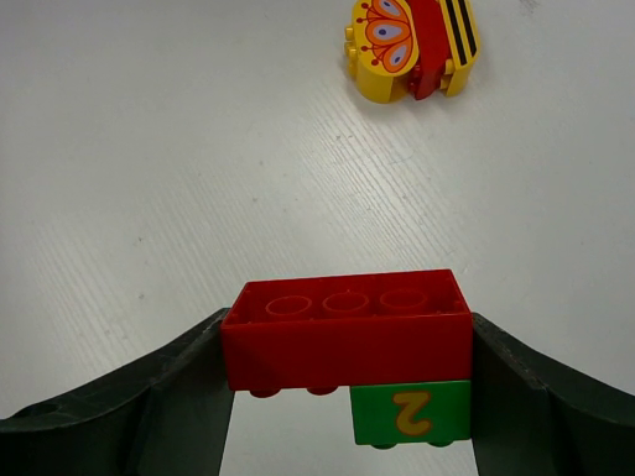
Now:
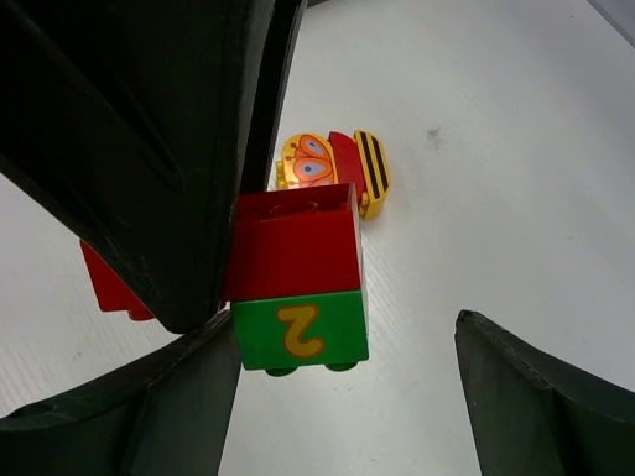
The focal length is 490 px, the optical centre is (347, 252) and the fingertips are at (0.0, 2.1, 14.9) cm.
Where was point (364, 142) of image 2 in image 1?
[448, 1]
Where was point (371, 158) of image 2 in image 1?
[457, 20]
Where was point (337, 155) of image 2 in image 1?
[416, 16]
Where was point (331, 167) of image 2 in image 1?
[409, 30]
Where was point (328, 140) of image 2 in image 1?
out of view
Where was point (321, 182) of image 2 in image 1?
[398, 47]
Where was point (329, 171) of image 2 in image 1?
[407, 34]
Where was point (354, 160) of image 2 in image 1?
[436, 22]
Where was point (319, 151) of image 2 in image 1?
[396, 12]
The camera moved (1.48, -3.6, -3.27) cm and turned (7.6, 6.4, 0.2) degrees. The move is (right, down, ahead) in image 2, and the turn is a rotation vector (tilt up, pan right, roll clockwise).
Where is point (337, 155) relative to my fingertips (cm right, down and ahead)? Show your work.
In image 1: (416, 16)
Lens distortion: small
With the camera's turn undone = (416, 16) rotated by (-7.6, -6.4, -0.2) degrees = (358, 93)
Parallax in y = 93 - 155 = -62 px
Pixels from centre = 93 - 252 = -159 px
Depth = (focal length · move down - pixels from centre · move ahead) / parallax = (490 · (-3.6) - (-159) · (-3.27)) / (-62) = (-1764 - 519.93) / (-62) = -2283.93 / (-62) = 36.8 cm
Right of the camera = (x - centre x) · depth / focal length = (337 - 347) · 36.8 / 490 = -0.8 cm
Down from the camera = (y - centre y) · depth / focal length = (155 - 252) · 36.8 / 490 = -7.3 cm
Offset = (right, down, depth) - fingertips = (-0.8, -7.3, 36.8) - (0.0, 2.1, 14.9) = (-0.8, -9.4, 21.9) cm
Between the fingers? no
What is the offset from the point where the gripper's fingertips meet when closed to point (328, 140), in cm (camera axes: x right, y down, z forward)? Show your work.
In image 1: out of view, so can't triangulate
Depth ≈ 36.6 cm
Right of the camera = (x - centre x) · depth / focal length = (328 - 347) · 36.6 / 490 = -1.4 cm
Down from the camera = (y - centre y) · depth / focal length = (140 - 252) · 36.6 / 490 = -8.4 cm
Offset = (right, down, depth) - fingertips = (-1.4, -8.4, 36.6) - (0.0, 2.1, 14.9) = (-1.4, -10.5, 21.7) cm
Between the fingers? no
